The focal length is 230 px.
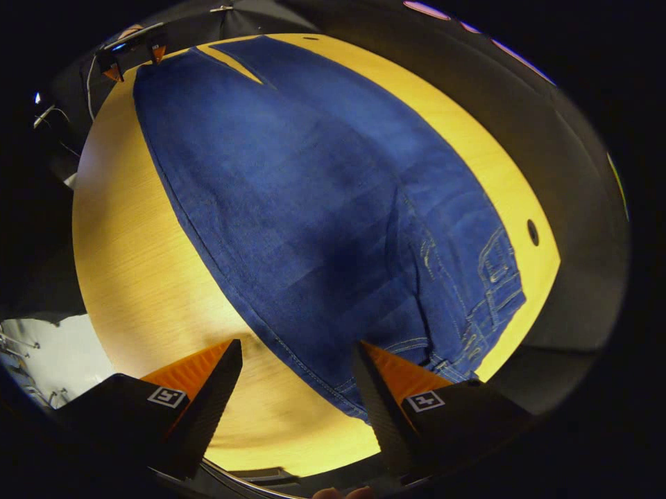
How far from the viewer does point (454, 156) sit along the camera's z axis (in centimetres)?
24.4

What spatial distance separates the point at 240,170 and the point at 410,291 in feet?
0.608

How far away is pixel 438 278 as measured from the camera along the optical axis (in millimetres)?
193

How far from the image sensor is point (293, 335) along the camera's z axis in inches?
5.92

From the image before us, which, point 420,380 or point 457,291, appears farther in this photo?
point 457,291

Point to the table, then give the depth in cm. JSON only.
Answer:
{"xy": [123, 263], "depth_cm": 12.2}

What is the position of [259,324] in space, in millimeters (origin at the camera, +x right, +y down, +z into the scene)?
(-51, 62, 146)

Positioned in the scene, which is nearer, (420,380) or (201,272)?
(420,380)

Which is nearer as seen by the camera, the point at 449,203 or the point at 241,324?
the point at 241,324

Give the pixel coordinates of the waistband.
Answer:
(470,326)

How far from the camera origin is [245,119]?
17.0cm

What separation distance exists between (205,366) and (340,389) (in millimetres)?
114

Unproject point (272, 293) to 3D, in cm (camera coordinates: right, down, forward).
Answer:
(-4.3, 3.6, 15.1)

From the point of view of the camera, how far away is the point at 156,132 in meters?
0.143

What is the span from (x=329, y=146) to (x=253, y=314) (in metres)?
0.179

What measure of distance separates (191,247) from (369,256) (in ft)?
0.464

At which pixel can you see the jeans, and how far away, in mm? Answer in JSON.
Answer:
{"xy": [304, 195], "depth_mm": 172}

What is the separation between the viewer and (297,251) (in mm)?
162

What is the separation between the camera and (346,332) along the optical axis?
0.161m

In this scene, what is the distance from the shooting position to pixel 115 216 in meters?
0.124
